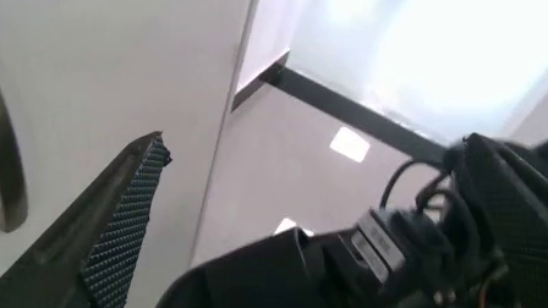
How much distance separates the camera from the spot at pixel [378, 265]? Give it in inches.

8.5 in

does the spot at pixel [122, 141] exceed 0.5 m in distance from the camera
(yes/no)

no

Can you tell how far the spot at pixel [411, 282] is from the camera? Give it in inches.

8.2 in

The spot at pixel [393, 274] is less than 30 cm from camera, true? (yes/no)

yes

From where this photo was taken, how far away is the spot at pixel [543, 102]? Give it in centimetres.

108.2 cm

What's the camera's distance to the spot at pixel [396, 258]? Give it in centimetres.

20.7 cm

